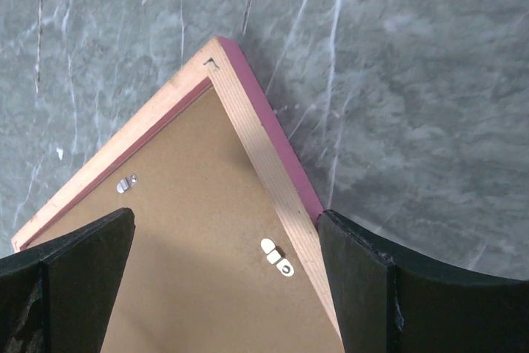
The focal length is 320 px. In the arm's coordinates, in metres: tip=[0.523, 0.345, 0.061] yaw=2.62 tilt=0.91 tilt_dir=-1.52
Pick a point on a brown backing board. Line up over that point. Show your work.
Brown backing board: at (209, 301)
Where the gripper would land: (267, 200)
Offset right in the image ~ -0.046 m
Offset up in the image ~ -0.077 m
Image right, in the arm's axes = (cos(yaw), sin(yaw)) = (cos(2.62), sin(2.62)) = (-0.867, 0.498)
Image up, in the arm's axes = (-sin(yaw), cos(yaw)) = (-0.498, -0.867)
Move = offset right * image right + offset up * image up = -0.046 * (-0.867, 0.498) + (-0.077) * (-0.498, -0.867) = (0.078, 0.044) m
Target = tip + move = (0.523, 0.345) + (0.078, 0.044) = (0.601, 0.389) m
Length of the move = sqrt(0.078**2 + 0.044**2) = 0.090 m
Lined up already (within 0.02 m)? 0.090 >= 0.02, so no
